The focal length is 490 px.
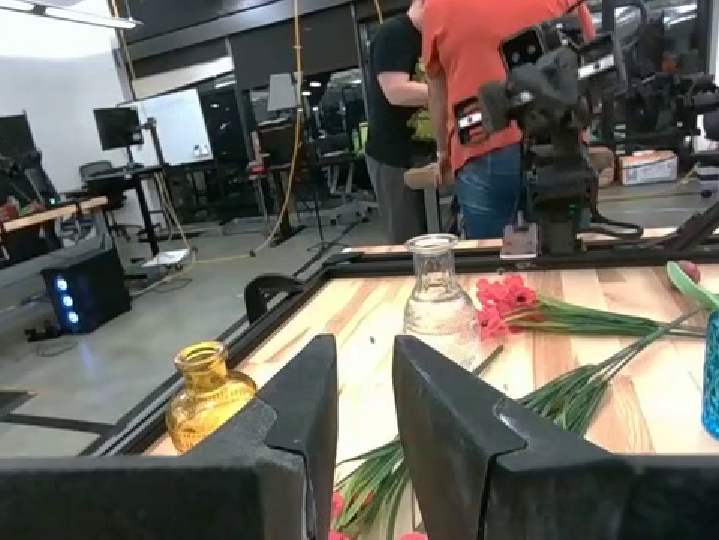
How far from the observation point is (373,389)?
479mm

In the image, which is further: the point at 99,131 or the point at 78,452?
the point at 99,131

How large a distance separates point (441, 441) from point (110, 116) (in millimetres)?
4278

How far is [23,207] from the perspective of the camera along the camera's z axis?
316.9 cm

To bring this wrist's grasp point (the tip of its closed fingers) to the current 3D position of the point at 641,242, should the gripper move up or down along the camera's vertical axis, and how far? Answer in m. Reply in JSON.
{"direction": "up", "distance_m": 0.060}

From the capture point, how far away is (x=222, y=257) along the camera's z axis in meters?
4.635

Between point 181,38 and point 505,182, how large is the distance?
4856mm

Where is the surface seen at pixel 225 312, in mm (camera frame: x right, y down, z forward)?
(-913, 290, 3231)

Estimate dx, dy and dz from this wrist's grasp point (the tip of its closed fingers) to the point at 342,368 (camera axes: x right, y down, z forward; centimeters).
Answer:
(-2.1, 8.7, 41.9)

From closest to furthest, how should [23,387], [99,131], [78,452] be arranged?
[78,452], [23,387], [99,131]

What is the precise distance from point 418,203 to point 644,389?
1805 mm

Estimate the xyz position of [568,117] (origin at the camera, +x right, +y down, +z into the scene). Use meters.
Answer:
(0.246, -0.180, 0.595)

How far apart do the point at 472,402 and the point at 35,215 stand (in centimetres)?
362.1

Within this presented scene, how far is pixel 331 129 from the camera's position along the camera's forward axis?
4685mm

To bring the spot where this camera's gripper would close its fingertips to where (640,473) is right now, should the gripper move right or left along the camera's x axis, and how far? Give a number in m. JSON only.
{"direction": "right", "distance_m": 0.019}

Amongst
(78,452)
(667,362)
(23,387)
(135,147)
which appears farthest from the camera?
(135,147)

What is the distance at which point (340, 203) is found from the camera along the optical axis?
5201 millimetres

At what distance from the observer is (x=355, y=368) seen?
525 millimetres

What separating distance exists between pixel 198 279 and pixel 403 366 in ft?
13.724

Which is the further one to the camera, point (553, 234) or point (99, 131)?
point (99, 131)

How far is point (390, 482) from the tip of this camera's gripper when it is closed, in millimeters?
243

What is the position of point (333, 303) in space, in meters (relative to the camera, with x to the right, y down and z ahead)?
(-0.040, 0.050, 0.724)

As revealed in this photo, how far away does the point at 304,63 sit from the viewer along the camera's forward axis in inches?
195.24

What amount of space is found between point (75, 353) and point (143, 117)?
2747mm

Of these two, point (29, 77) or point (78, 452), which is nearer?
point (78, 452)

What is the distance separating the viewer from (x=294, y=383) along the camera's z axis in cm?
7.9

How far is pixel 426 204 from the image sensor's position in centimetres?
215.8
